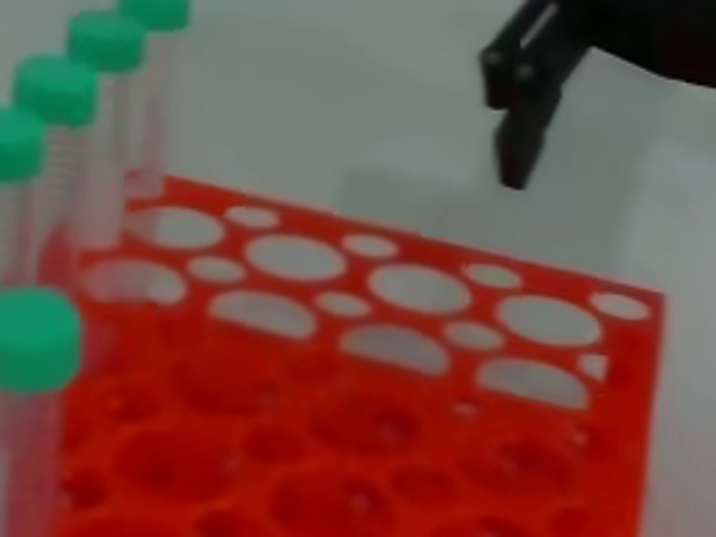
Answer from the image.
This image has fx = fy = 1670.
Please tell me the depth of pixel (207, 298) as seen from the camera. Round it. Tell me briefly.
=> Depth: 44 cm.
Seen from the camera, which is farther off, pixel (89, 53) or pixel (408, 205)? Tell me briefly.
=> Probably pixel (408, 205).
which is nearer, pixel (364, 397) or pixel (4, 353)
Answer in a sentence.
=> Pixel (4, 353) is nearer.
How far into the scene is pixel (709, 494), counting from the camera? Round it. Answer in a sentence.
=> The depth is 50 cm.
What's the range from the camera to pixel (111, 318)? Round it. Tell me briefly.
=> Approximately 44 cm.
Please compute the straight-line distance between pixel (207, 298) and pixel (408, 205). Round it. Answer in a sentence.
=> I'd say 20 cm.
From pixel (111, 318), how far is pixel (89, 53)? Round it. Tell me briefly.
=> 7 cm or so.
